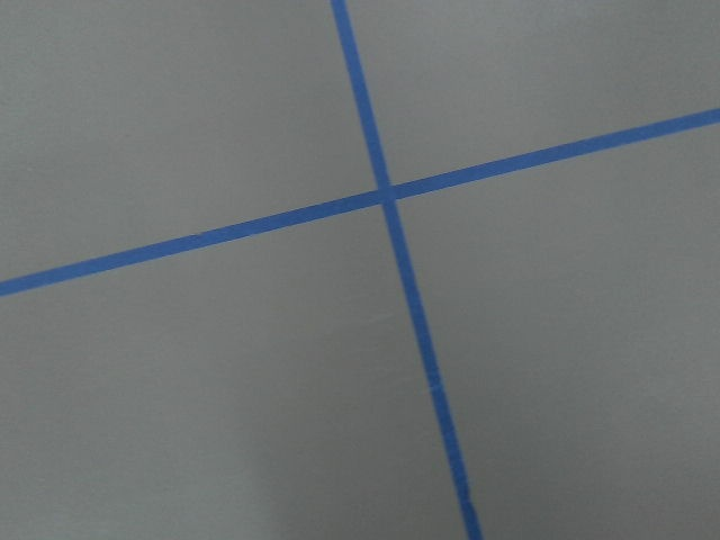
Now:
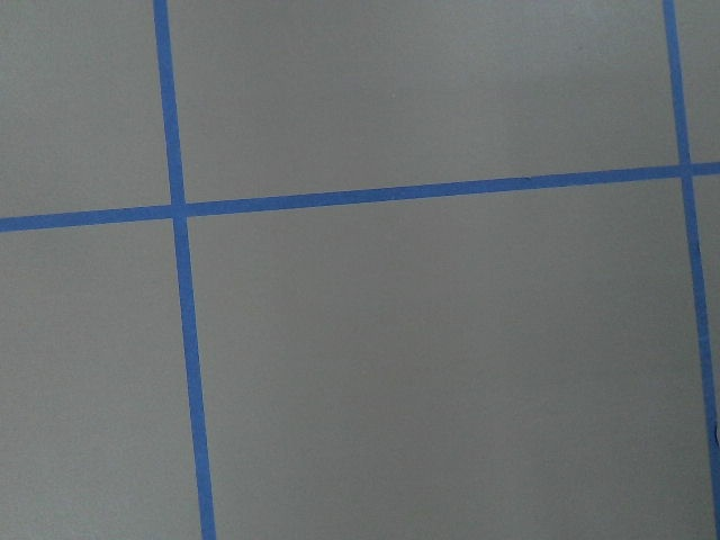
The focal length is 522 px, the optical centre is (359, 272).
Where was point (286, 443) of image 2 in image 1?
out of view
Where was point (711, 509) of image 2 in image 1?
out of view
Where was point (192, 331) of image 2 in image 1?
out of view
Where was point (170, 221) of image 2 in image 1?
out of view
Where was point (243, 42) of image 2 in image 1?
out of view
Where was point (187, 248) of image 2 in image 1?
out of view
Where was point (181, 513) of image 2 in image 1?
out of view
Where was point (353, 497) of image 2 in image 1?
out of view
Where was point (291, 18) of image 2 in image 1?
out of view
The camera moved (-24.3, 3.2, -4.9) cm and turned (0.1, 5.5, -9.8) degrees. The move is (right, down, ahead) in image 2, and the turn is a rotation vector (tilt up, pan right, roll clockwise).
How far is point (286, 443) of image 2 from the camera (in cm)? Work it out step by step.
Same point in image 1: out of view, so can't triangulate
Depth ≈ 39.2 cm
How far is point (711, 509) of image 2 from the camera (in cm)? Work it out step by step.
Same point in image 1: out of view, so can't triangulate
Depth ≈ 42.3 cm
